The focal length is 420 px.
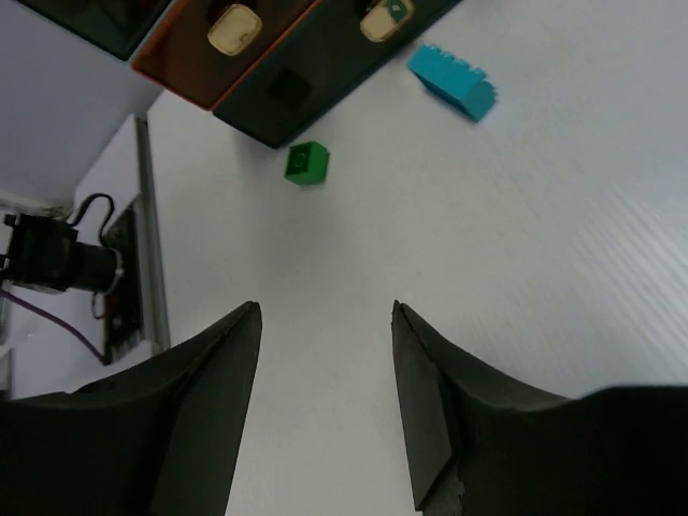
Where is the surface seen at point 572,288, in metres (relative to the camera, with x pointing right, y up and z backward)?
(0.127, -0.014, -0.233)

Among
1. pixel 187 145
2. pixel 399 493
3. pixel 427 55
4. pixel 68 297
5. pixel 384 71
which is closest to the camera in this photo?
pixel 399 493

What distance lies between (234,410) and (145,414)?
5.4 centimetres

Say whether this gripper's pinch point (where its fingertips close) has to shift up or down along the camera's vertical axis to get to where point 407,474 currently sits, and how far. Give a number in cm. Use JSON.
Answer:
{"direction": "down", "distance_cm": 11.8}

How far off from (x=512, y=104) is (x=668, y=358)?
0.585ft

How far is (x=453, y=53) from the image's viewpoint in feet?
1.06

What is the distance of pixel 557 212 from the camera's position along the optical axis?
248mm

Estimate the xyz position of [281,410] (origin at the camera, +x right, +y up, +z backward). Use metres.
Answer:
(-0.053, -0.122, -0.351)

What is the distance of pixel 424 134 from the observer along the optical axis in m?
0.32

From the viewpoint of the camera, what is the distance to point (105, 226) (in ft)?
2.17

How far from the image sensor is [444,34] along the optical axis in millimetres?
333

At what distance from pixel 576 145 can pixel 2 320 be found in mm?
1200

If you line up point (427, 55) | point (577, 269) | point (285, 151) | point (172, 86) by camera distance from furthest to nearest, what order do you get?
1. point (285, 151)
2. point (172, 86)
3. point (427, 55)
4. point (577, 269)

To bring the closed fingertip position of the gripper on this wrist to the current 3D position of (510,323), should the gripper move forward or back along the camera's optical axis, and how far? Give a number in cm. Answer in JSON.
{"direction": "forward", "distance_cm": 10.1}

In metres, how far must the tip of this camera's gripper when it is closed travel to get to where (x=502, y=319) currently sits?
0.15

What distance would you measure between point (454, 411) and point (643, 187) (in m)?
0.22

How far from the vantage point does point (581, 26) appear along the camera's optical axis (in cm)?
26.4

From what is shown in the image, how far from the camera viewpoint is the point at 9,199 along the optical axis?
77.2cm

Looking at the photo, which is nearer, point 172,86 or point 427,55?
point 427,55

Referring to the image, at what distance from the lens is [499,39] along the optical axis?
30.0cm

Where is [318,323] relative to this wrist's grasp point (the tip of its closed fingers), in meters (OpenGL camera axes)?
(-0.015, -0.032, -0.198)

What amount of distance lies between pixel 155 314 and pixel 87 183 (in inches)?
16.48

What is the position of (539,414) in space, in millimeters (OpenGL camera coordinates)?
(19, -15, -41)

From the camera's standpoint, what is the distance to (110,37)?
0.30m

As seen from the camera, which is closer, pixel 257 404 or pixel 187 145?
pixel 257 404

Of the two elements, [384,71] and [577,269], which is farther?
[384,71]

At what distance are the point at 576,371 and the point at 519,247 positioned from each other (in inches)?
3.05
